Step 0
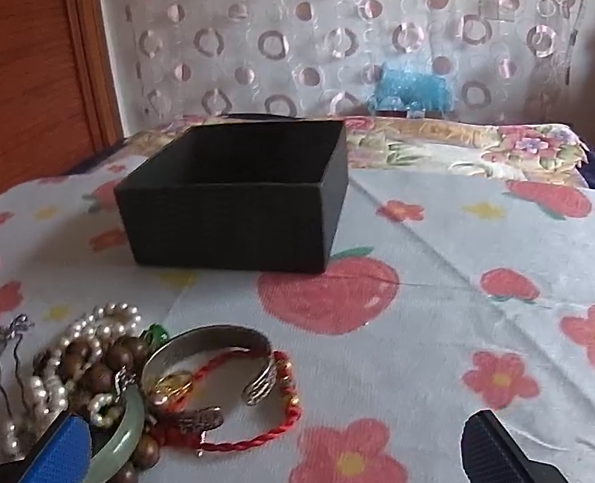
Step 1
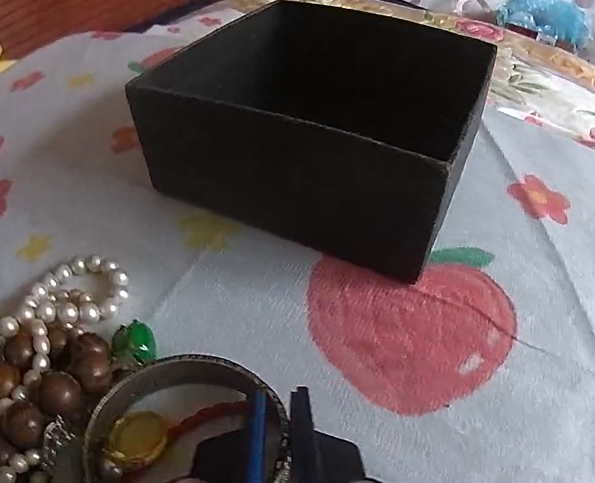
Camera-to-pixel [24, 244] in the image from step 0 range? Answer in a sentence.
Measured from the camera, pixel [24, 244] in the image from step 0 is 33.9 cm away.

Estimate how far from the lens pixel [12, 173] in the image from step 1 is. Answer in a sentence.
From the lens, pixel [12, 173] in the image from step 1 is about 22.7 cm away.

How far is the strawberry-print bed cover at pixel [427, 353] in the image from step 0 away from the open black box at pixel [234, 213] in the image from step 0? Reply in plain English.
Straight-line distance, the strawberry-print bed cover at pixel [427, 353] in the image from step 0 to the open black box at pixel [234, 213] in the image from step 0: 12.8 cm.

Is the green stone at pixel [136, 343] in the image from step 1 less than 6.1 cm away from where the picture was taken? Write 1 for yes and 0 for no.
0

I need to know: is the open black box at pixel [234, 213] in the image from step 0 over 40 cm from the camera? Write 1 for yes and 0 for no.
0

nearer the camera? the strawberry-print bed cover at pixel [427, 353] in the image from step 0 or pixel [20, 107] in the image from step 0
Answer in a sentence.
Out of the strawberry-print bed cover at pixel [427, 353] in the image from step 0 and pixel [20, 107] in the image from step 0, closest to the camera is the strawberry-print bed cover at pixel [427, 353] in the image from step 0.

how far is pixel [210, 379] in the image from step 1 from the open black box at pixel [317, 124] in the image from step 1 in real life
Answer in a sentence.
Measured in 3D, the distance from the open black box at pixel [317, 124] in the image from step 1 to pixel [210, 379] in the image from step 1 is 8.7 cm.

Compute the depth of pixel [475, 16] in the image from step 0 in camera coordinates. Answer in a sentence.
In camera coordinates, pixel [475, 16] in the image from step 0 has a depth of 178.7 cm.

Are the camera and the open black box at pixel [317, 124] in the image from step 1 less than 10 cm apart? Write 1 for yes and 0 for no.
0

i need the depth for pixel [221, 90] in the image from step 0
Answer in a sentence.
From where the picture was taken, pixel [221, 90] in the image from step 0 is about 220.1 cm away.

